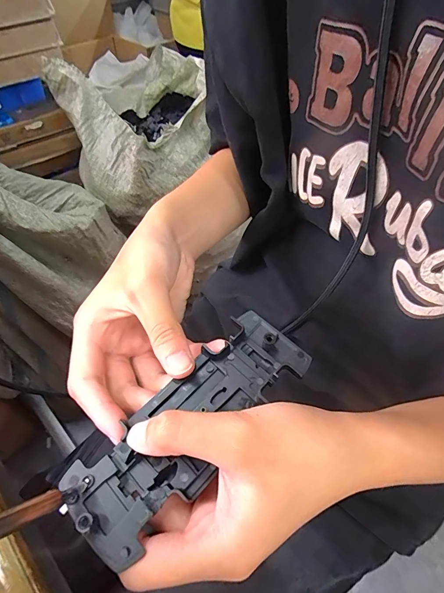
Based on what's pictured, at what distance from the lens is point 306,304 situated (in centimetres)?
31.5

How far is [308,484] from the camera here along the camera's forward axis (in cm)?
14.5

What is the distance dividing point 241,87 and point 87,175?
2.200 feet

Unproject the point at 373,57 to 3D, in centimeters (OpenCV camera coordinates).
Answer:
(8.1, -12.7, 18.5)

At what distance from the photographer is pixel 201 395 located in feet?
0.583

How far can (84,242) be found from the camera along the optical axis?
64.0 cm

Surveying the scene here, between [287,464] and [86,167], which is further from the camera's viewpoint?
[86,167]

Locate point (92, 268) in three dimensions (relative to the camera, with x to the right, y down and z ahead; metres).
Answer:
(-0.275, -0.060, 0.743)

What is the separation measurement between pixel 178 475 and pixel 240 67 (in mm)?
249

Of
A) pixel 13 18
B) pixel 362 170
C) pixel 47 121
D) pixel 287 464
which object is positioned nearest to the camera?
pixel 287 464

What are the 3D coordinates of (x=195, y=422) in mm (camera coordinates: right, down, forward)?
(-11, 52, 145)

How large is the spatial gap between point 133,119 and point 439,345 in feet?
2.694

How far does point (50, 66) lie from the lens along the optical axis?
0.748 meters

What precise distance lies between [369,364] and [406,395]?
35 millimetres

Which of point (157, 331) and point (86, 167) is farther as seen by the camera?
point (86, 167)

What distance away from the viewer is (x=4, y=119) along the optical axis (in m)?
0.885

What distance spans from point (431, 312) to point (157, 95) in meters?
0.843

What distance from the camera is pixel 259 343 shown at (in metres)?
0.193

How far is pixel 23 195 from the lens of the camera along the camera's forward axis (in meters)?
0.658

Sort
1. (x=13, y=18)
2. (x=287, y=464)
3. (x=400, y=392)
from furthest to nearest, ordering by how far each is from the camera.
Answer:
(x=13, y=18), (x=400, y=392), (x=287, y=464)

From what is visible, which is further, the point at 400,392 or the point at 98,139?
the point at 98,139

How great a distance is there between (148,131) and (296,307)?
2.268 ft

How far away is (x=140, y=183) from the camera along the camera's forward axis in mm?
723
